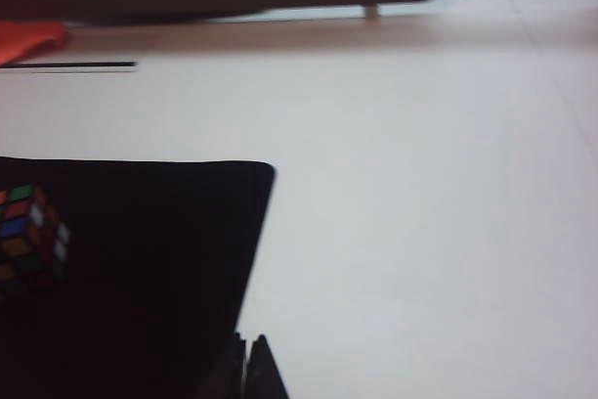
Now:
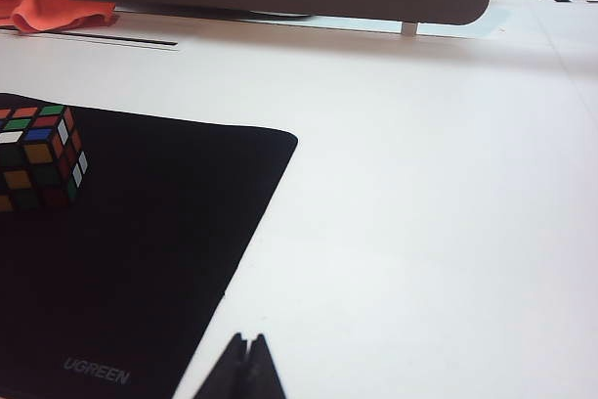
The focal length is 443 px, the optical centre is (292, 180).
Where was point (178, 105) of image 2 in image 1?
[148, 141]
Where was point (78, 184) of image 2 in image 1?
[62, 259]
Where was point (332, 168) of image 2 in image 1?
[314, 198]
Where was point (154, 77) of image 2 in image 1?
[119, 110]
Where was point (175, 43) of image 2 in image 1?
[134, 62]
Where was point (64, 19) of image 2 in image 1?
[14, 49]
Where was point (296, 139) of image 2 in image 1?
[273, 169]
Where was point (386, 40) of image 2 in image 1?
[351, 28]
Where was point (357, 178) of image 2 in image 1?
[339, 206]
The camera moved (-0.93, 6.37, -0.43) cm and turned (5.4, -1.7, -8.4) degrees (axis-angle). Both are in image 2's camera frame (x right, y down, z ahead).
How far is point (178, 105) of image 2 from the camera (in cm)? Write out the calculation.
Match in image 1: (148, 141)
Lens distortion: small
With the camera's turn undone = (148, 141) rotated by (-5.4, 1.7, 8.4) degrees = (167, 164)
Shift in y = 164 - 105 = 59 px
Pixels from centre = 164 - 180 = -16 px
Depth = (focal length * move down - pixels from centre * move ahead) / shift = (443 * 6.37 - (-16) * (-0.43)) / 59 = (2821.91 - 6.88) / 59 = 2815.03 / 59 = 47.7 cm
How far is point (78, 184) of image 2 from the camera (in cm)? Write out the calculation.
Match in image 1: (62, 259)
Lens distortion: small
With the camera's turn undone = (62, 259) rotated by (-5.4, 1.7, 8.4) degrees = (62, 267)
Shift in y = 267 - 184 = 83 px
Pixels from centre = 267 - 180 = 87 px
Depth = (focal length * move down - pixels from centre * move ahead) / shift = (443 * 6.37 - 87 * (-0.43)) / 83 = (2821.91 - (-37.41)) / 83 = 2859.32 / 83 = 34.4 cm
